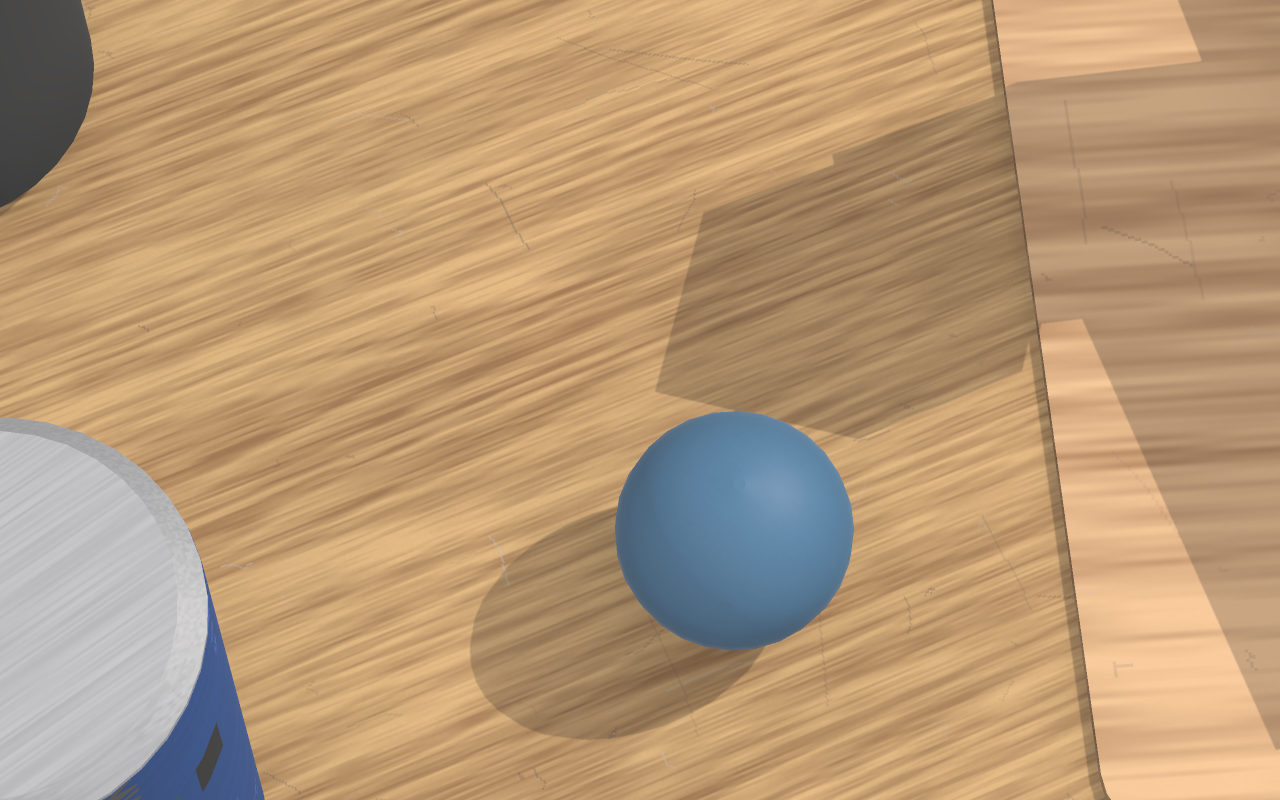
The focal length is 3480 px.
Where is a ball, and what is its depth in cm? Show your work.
Pixel: (734, 530)
Edges: (650, 446), (818, 614)
Span in the image = √((818 − 650)² + (614 − 446)²) = 238 px
True span ≈ 4.2 cm
Distance = focal length × true span / span in the image = 3480 × 4.2 / 238 = 61.4 cm
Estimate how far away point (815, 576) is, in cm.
61.0
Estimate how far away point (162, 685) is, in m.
0.51
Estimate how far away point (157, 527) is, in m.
0.52
